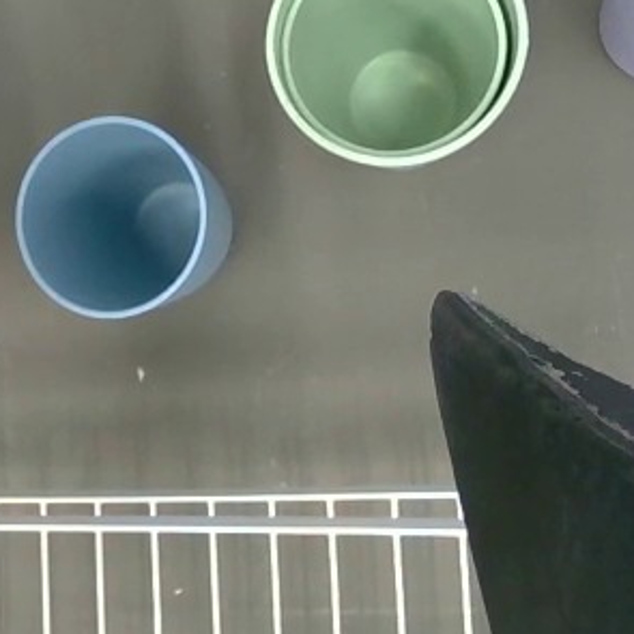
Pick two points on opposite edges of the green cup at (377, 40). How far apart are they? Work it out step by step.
True span ≈ 8.7 cm
Edge pixels: (267, 40), (527, 40)
Span in pixels = 527 - 267 = 260 px
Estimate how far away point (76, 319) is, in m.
0.44
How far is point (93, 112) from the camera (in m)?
0.44
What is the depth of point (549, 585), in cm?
9.7
